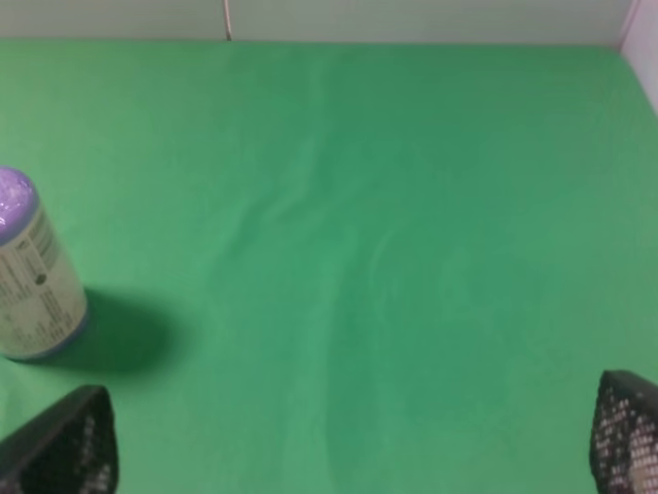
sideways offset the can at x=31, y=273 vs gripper 0.167 m to the left
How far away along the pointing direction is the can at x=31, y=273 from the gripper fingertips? 0.216 m
